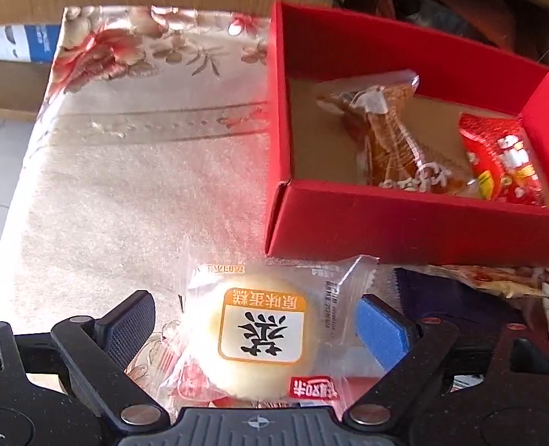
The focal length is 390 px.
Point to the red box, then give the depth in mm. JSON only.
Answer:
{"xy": [415, 224], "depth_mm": 190}

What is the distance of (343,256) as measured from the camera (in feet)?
0.720

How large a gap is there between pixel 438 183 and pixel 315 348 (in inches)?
5.52

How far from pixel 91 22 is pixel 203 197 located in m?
0.247

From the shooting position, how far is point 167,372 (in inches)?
7.03

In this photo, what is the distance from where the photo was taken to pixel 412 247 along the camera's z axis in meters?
0.212

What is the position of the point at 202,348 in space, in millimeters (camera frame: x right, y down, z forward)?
(-30, 53, 156)

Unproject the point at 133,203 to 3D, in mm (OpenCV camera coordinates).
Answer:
(-86, -12, 227)

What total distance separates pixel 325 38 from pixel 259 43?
0.079 metres

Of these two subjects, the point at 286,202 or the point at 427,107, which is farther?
the point at 427,107

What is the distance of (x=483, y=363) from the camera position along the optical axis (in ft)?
0.272

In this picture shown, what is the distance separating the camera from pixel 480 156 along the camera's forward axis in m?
0.273

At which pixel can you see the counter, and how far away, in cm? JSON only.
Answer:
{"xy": [134, 172], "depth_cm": 24.0}

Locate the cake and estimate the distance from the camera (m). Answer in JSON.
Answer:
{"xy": [254, 338], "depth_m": 0.156}

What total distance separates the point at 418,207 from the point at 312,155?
0.350 feet

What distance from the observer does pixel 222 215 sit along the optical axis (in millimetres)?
232

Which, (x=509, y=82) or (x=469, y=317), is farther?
(x=509, y=82)

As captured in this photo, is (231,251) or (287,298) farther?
(231,251)

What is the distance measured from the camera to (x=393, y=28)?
0.904ft

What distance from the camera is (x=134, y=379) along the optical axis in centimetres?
17.3
